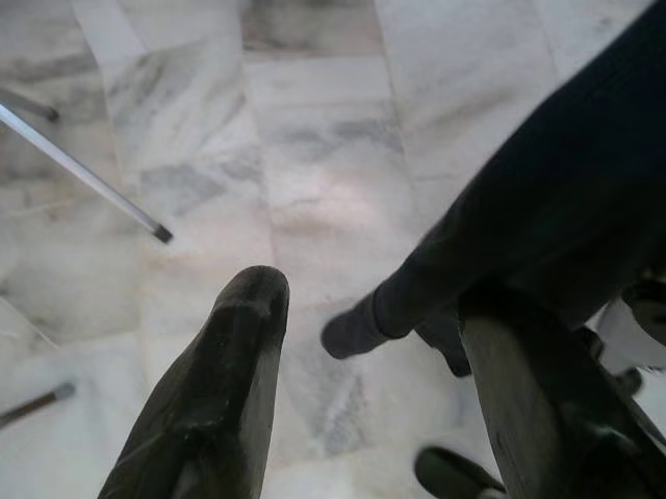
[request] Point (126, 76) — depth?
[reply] 39.1 in.
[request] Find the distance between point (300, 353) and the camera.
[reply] 29.2 in.
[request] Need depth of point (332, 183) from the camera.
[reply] 32.8 in.
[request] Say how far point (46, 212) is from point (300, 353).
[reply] 25.4 in.
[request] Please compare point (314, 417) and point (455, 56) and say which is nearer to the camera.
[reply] Point (314, 417).
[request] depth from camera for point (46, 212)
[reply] 35.9 in.
